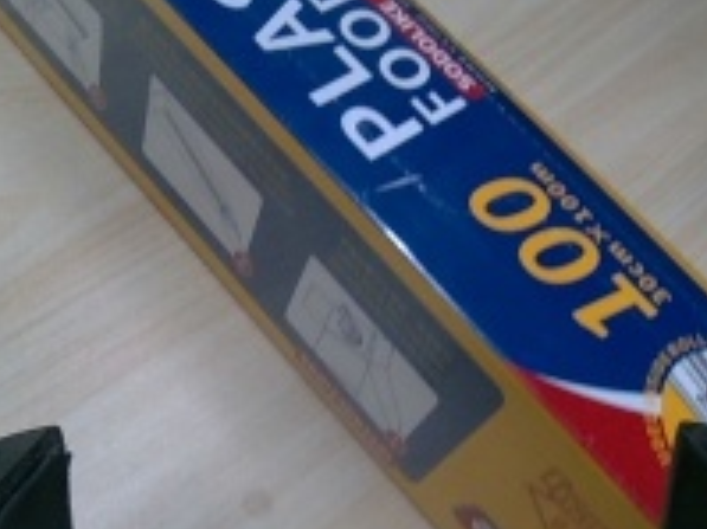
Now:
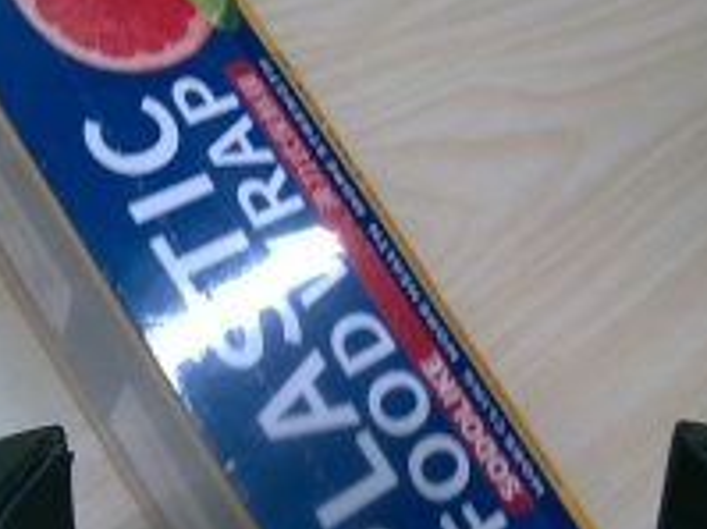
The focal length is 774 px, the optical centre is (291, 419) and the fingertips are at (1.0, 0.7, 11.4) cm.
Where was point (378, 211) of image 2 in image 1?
out of view
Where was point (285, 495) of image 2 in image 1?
[282, 85]
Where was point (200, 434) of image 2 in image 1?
[210, 48]
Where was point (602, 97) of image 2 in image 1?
out of view
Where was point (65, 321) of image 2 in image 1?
[98, 66]
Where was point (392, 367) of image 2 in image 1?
[356, 6]
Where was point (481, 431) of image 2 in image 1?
[435, 47]
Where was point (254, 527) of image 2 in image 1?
[255, 101]
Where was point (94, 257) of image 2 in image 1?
out of view
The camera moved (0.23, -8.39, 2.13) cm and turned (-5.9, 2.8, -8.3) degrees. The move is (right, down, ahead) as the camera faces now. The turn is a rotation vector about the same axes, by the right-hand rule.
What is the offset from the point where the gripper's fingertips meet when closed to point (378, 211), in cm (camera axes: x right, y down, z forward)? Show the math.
In image 1: out of view, so can't triangulate
Depth ≈ 12.8 cm
Right of the camera = (x - centre x) * depth / focal length = (378 - 291) * 12.8 / 774 = 1.4 cm
Down from the camera = (y - centre y) * depth / focal length = (211 - 419) * 12.8 / 774 = -3.4 cm
Offset = (right, down, depth) - fingertips = (1.4, -3.4, 12.8) - (1.0, 0.7, 11.4) = (0.4, -4.1, 1.4) cm
Is that point where the fingertips would close? no
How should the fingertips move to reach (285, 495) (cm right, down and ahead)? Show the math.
In image 1: (282, 85)
Lens distortion: small
With the camera's turn undone = (282, 85) rotated by (5.9, -2.8, 8.3) degrees = (300, -15)
Parallax in y = -15 - 495 = -510 px
Pixels from centre = -15 - 419 = -434 px
Depth = (focal length * move down - pixels from centre * move ahead) / parallax = (774 * (-8.39) - (-434) * 2.13) / (-510) = (-6493.86 - (-924.42)) / (-510) = -5569.44 / (-510) = 10.9 cm
Right of the camera = (x - centre x) * depth / focal length = (285 - 291) * 10.9 / 774 = -0.1 cm
Down from the camera = (y - centre y) * depth / focal length = (495 - 419) * 10.9 / 774 = 1.1 cm
Offset = (right, down, depth) - fingertips = (-0.1, 1.1, 10.9) - (1.0, 0.7, 11.4) = (-1.1, 0.4, -0.5) cm
Is that point where the fingertips would close? yes
